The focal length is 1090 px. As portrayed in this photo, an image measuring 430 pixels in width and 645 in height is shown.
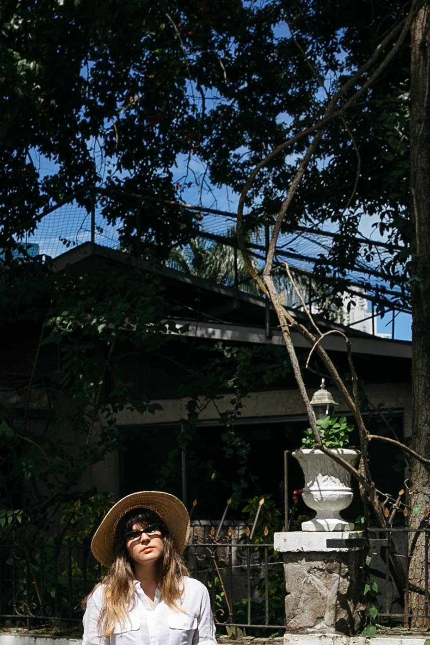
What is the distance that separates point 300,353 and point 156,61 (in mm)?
3268

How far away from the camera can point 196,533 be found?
8.19m

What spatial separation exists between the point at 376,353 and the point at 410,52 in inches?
108

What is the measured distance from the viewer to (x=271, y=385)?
38.7ft

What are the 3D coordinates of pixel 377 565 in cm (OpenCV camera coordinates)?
(112, 167, 743)

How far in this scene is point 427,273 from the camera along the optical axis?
8349mm

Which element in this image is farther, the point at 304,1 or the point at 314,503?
the point at 304,1

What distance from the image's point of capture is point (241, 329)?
10276mm

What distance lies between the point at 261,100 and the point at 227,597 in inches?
253

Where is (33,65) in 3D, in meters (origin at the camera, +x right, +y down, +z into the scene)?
(-1.47, -2.04, 9.19)

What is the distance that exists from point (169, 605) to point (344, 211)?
8.48 metres

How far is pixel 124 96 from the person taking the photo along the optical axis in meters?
11.8

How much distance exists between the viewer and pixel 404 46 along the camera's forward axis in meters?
11.8

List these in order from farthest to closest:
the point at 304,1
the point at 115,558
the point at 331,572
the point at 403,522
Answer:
the point at 304,1 → the point at 403,522 → the point at 331,572 → the point at 115,558

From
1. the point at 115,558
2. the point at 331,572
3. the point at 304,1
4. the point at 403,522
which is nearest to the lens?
the point at 115,558

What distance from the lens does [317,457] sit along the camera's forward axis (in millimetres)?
7050

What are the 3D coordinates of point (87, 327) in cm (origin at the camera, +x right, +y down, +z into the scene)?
(-106, 5, 912)

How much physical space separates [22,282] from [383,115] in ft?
11.0

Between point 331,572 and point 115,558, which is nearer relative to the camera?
point 115,558

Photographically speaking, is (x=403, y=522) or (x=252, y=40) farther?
(x=252, y=40)

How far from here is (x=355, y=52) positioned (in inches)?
492

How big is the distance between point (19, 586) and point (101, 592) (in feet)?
13.0

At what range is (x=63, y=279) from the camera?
9.79m
